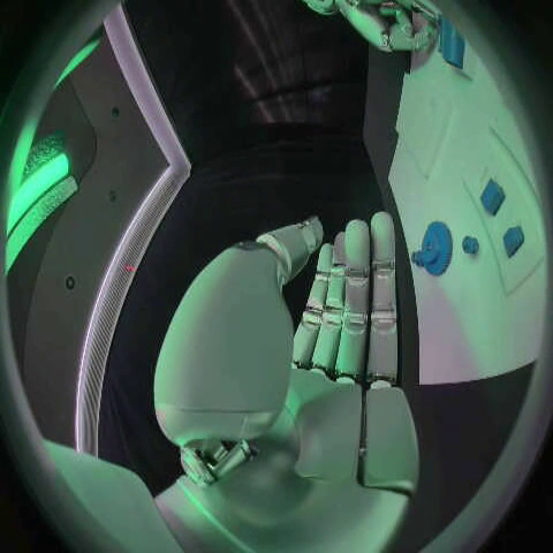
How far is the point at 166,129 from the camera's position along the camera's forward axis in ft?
4.16
